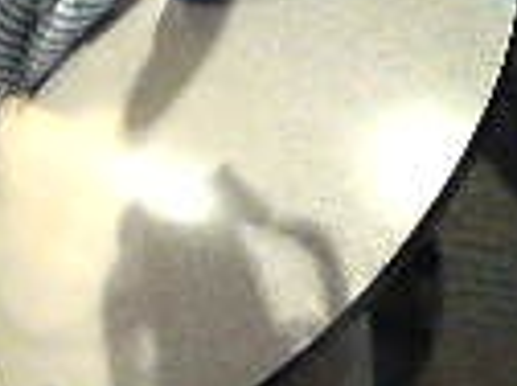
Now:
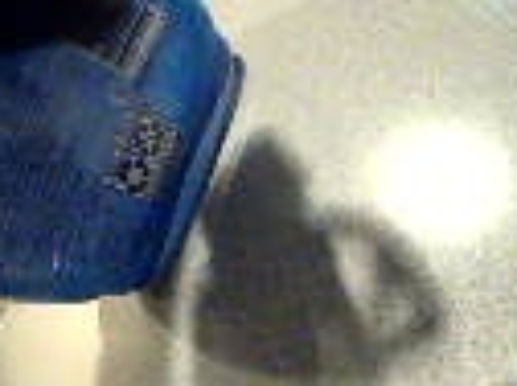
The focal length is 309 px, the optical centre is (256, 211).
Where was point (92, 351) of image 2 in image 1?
[135, 63]
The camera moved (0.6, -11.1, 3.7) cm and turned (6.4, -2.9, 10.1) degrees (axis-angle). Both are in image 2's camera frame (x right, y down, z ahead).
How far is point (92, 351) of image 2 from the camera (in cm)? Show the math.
Match in image 1: (135, 63)
Lens distortion: too large to triangulate
Depth ≈ 12.0 cm
